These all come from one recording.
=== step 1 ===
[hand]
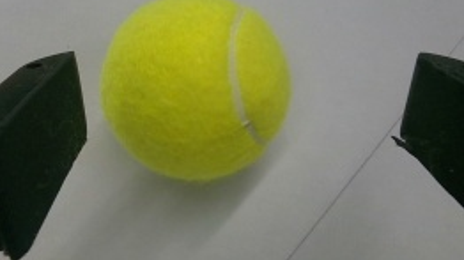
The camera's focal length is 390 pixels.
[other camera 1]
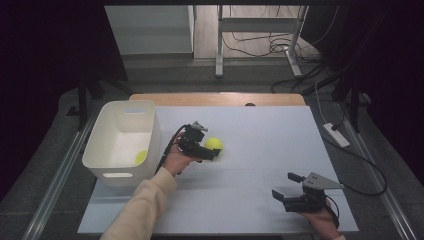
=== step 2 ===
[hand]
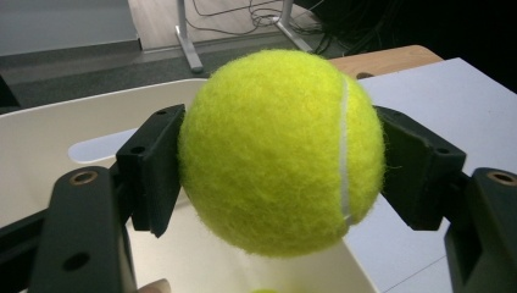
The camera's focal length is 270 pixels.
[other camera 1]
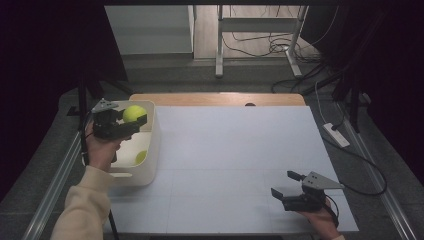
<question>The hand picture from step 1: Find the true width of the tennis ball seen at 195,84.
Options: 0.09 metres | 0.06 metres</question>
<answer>0.06 metres</answer>
